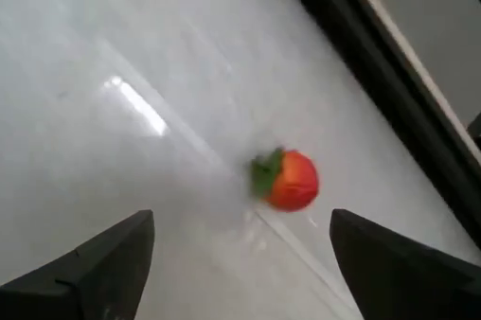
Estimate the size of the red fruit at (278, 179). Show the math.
Physical size ~ 3.6 cm
Edges: (253, 179), (317, 179)
Apparent size = 317 - 253 = 64 px
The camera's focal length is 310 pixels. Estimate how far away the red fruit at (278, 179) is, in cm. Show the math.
Depth = focal length * physical size / apparent size = 310 * 3.6 / 64 = 17.4 cm
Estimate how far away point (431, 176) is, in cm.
20.4
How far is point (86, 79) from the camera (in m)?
0.162
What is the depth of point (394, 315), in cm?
7.4
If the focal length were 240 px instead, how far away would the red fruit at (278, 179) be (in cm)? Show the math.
Depth = focal length * physical size / apparent size = 240 * 3.6 / 64 = 13.5 cm
